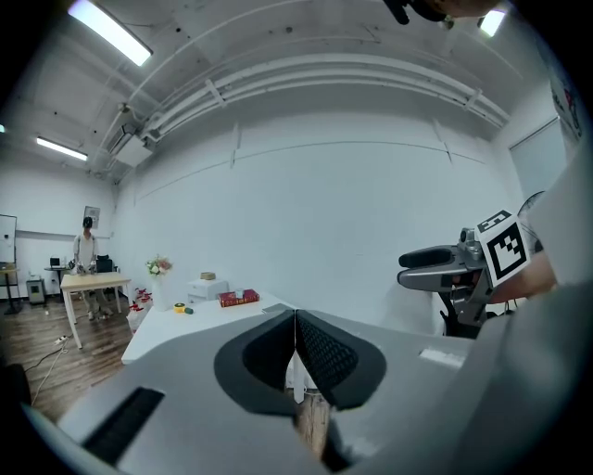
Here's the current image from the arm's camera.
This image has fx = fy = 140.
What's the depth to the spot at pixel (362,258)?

114 cm

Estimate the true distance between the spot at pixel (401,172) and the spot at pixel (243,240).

170 cm

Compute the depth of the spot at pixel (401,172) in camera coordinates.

110 cm

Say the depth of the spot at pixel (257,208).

133 cm

